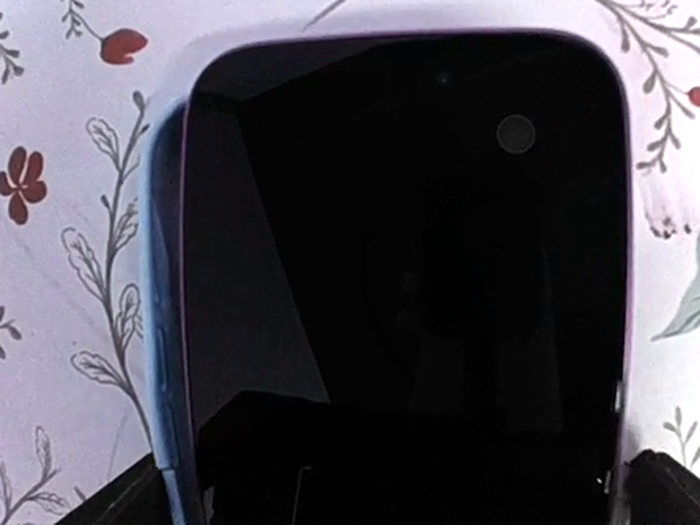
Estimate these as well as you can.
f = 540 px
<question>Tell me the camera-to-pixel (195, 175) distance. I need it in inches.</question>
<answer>3.8</answer>
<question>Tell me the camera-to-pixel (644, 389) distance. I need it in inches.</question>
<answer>3.7</answer>
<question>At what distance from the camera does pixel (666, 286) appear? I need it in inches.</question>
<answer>3.6</answer>
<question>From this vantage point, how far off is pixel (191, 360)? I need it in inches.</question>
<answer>3.9</answer>
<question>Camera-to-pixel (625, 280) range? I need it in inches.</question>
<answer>3.5</answer>
